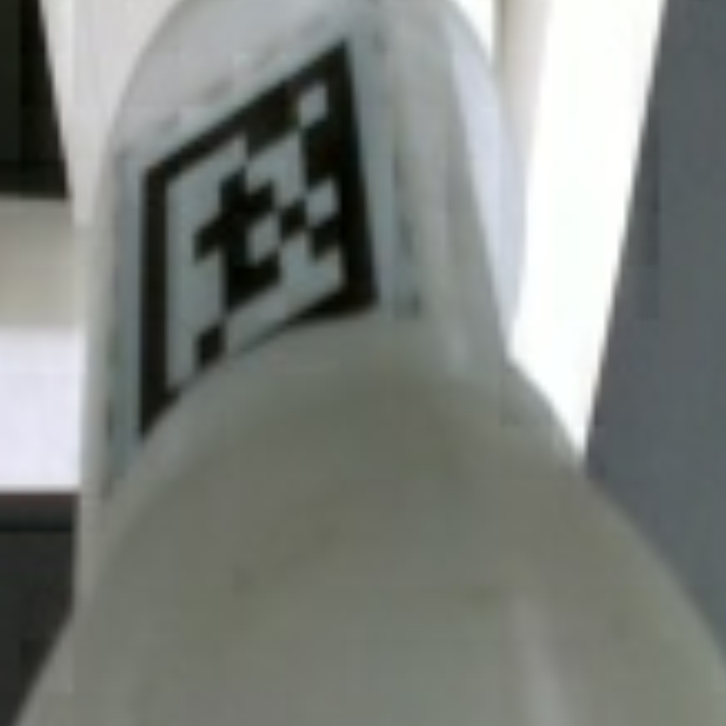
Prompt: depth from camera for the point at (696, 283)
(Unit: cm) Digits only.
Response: 24.8

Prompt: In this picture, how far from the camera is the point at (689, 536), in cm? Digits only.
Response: 27.1

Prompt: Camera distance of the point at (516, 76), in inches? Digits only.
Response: 7.8

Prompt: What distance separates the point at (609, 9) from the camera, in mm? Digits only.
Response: 190

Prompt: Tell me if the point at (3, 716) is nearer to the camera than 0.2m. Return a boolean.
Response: False

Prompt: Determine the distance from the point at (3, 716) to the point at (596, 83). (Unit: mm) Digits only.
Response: 160

